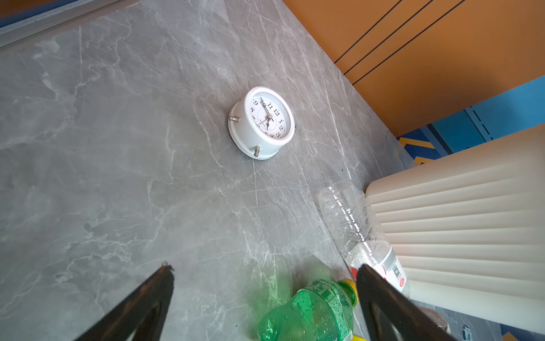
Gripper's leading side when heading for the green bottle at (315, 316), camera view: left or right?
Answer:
right
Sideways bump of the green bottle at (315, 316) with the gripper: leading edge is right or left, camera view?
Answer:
right
